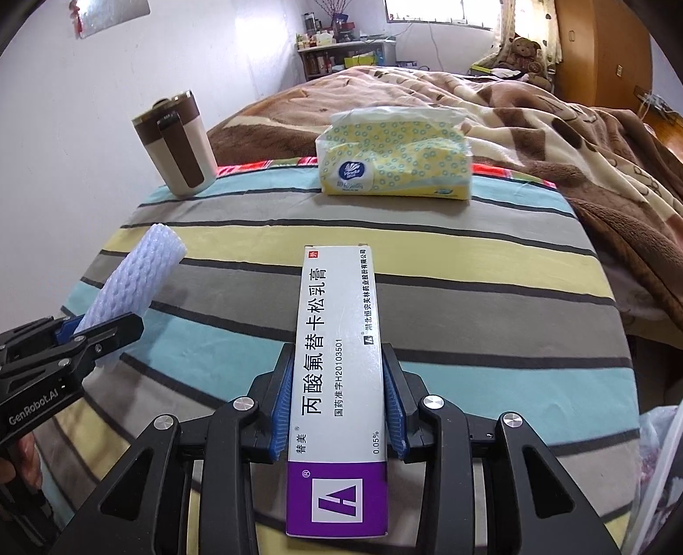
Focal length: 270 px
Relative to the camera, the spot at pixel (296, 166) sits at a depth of 29.5 centimetres.
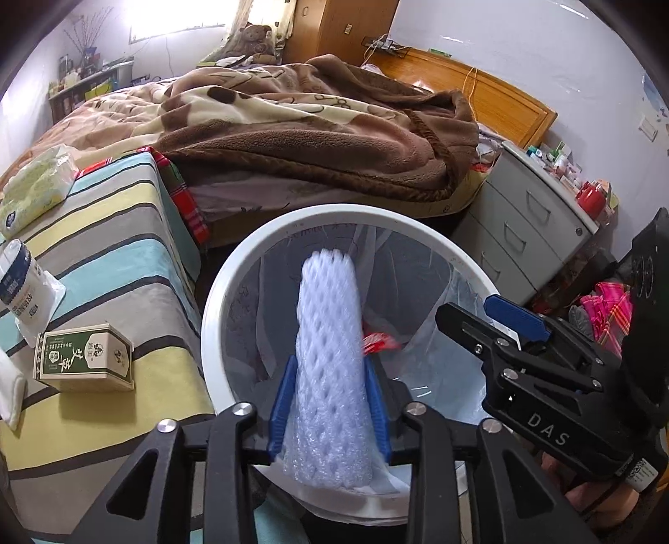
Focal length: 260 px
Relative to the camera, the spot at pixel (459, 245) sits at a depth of 84.7 centimetres.
